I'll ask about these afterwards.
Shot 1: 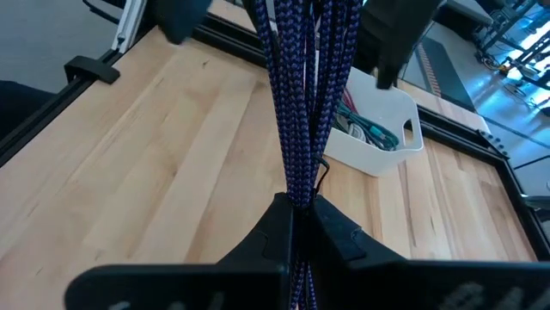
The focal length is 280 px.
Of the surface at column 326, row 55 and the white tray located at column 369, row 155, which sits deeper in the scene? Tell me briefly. The white tray located at column 369, row 155, by depth.
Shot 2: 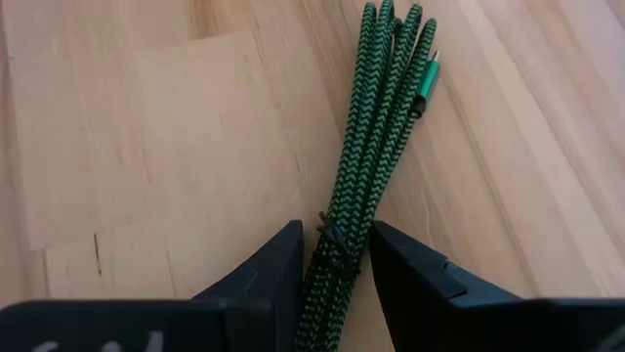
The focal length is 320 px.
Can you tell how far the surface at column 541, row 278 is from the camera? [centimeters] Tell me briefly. Close to 11.7cm.
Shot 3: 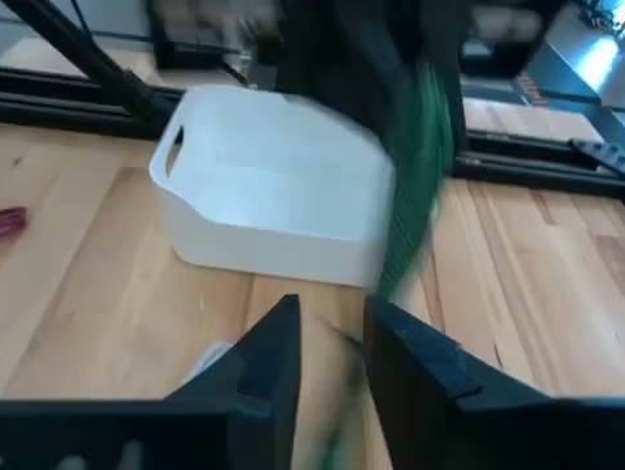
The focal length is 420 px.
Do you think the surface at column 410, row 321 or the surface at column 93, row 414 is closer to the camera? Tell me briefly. Closer: the surface at column 93, row 414
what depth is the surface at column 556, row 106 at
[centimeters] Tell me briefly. It's roughly 260.1cm from the lens.
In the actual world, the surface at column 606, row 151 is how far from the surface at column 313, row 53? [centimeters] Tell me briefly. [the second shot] I get 12.8cm.
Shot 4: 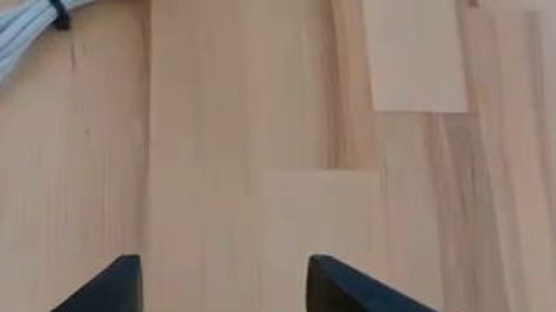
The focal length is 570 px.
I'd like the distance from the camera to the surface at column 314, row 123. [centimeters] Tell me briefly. It's about 24.0cm away.
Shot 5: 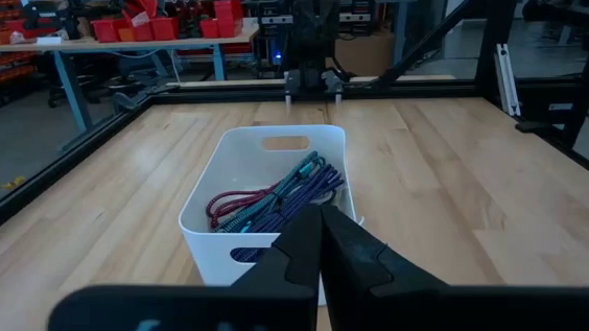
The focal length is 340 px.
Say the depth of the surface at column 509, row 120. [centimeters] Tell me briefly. About 61.5cm.
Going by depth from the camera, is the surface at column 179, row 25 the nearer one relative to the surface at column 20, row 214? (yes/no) no
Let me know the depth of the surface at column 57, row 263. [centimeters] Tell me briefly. Its depth is about 32.8cm.
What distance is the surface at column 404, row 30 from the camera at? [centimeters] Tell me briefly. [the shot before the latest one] Around 26.3cm.
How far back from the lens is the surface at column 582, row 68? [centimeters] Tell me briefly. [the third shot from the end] Approximately 304.9cm.
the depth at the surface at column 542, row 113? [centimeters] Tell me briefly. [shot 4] 26.7cm from the camera.
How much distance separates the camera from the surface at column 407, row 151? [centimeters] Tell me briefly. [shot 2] Maybe 12.4cm.
